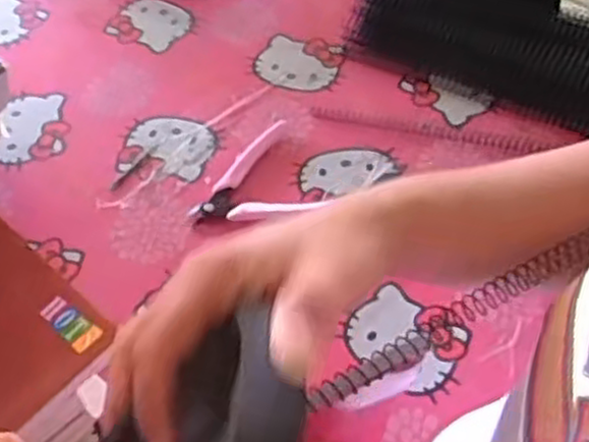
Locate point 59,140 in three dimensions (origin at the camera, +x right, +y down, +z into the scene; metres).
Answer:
(-0.210, -0.072, 0.659)

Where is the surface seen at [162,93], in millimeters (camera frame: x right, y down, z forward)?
(-123, -119, 689)

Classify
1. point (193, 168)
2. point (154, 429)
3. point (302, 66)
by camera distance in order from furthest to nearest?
point (302, 66), point (193, 168), point (154, 429)

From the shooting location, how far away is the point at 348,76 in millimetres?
705

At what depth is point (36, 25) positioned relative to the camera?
74.1 centimetres

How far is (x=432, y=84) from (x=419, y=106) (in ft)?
0.106

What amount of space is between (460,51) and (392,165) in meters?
0.132

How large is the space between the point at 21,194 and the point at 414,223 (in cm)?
40.7

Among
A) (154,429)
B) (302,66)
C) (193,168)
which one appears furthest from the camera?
(302,66)

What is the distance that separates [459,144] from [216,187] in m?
0.216

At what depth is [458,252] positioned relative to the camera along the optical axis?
34.7 centimetres

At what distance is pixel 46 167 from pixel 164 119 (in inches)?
4.40

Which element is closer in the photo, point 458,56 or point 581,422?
point 581,422

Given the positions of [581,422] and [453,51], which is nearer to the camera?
[581,422]

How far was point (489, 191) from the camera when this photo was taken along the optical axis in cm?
35.8

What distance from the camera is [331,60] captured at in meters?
0.720

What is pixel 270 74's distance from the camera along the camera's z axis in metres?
0.709

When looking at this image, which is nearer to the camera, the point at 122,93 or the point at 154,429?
the point at 154,429

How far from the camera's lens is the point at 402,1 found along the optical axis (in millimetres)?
720

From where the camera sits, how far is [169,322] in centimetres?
28.0

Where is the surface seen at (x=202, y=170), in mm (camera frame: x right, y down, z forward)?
(-79, -43, 642)

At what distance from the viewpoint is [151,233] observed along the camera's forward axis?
60.4cm

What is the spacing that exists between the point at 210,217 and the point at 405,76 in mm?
240
